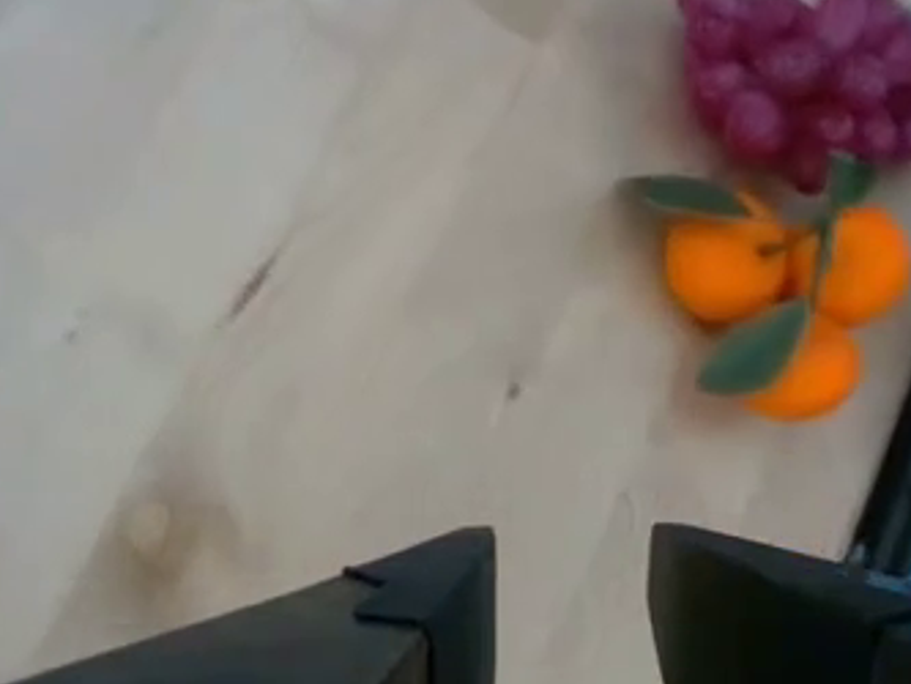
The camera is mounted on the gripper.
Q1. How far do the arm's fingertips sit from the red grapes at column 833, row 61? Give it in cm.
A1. 25.2cm.

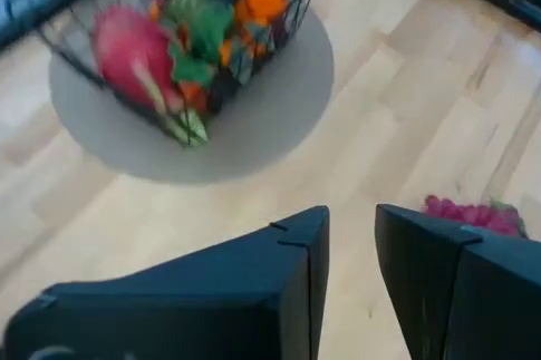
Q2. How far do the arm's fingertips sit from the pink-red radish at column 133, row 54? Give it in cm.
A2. 37.8cm.

